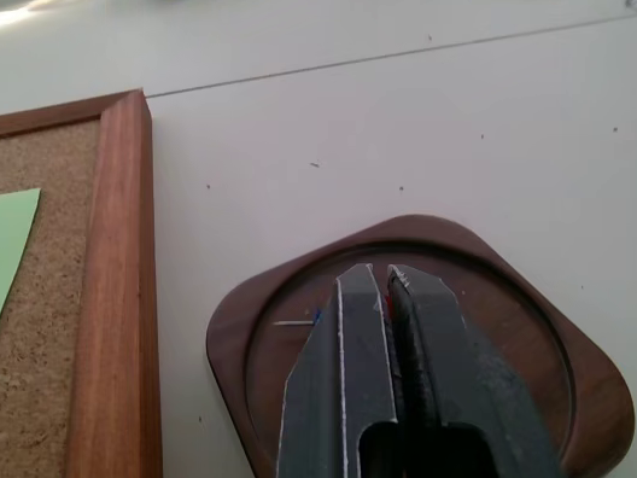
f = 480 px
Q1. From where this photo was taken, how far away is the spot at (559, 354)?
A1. Around 0.120 meters

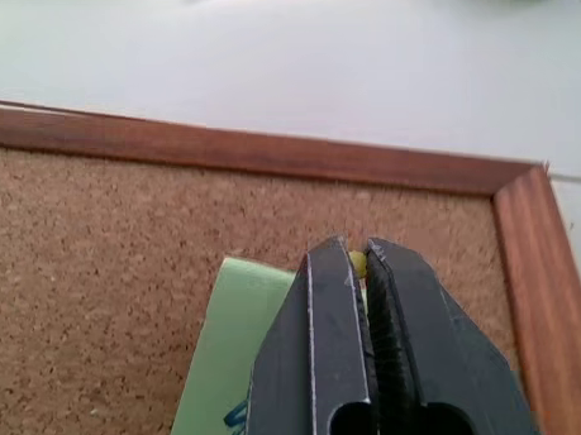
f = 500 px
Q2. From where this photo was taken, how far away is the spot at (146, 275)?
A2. Around 0.127 meters

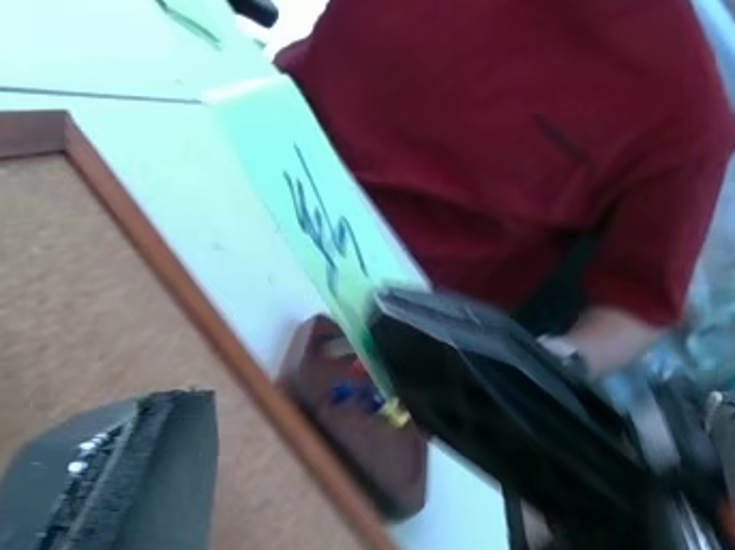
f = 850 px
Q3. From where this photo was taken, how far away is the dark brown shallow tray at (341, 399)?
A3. Around 0.381 meters

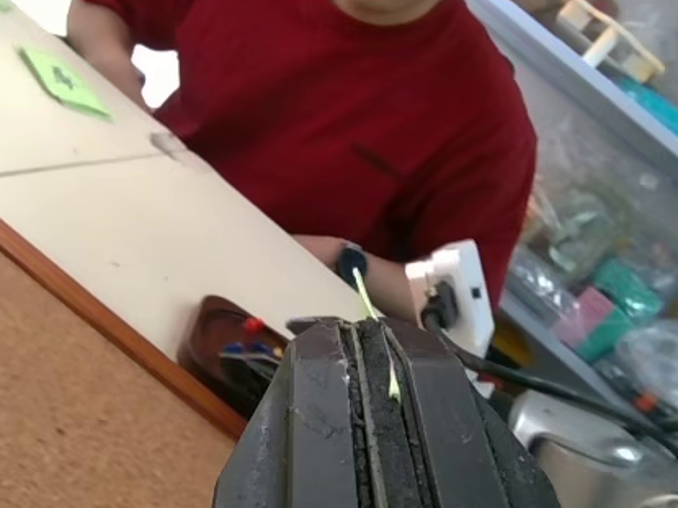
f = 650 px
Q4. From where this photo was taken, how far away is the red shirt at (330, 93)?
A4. Around 0.769 meters

